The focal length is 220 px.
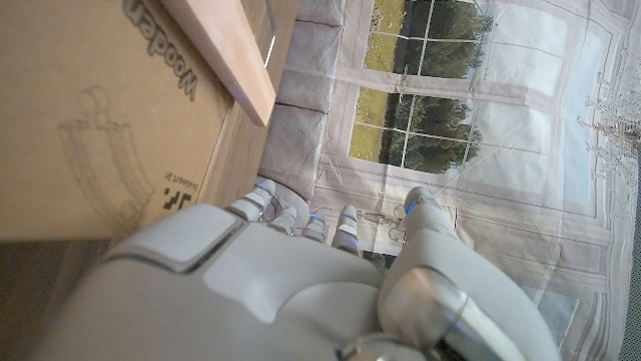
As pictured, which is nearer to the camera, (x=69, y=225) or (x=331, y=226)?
(x=69, y=225)

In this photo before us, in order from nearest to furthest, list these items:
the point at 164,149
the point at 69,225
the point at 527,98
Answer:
the point at 69,225
the point at 164,149
the point at 527,98

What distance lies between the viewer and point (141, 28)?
0.243 feet

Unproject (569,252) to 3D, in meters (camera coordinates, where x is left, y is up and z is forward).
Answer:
(-0.523, -0.126, 0.476)

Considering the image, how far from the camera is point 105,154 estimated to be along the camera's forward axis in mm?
72

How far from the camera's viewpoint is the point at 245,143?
378 mm

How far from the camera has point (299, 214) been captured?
0.51 meters

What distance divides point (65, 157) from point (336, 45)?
0.55 m

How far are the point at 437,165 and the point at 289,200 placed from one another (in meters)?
0.34

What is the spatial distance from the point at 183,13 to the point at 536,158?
0.62 meters

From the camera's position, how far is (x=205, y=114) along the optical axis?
0.12m

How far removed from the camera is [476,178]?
0.49 m

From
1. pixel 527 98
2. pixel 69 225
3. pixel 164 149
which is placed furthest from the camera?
pixel 527 98

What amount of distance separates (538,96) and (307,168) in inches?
19.84

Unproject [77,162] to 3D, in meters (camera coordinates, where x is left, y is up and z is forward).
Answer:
(0.071, 0.007, 0.064)

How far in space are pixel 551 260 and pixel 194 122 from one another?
0.69 meters

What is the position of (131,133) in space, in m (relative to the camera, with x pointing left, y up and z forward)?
(0.069, 0.018, 0.079)

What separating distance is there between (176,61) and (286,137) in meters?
0.42

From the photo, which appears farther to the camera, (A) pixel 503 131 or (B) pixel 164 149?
(A) pixel 503 131

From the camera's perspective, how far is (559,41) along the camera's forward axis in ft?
1.54

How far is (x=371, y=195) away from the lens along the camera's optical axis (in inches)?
20.03

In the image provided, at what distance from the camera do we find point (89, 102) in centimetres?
6.4
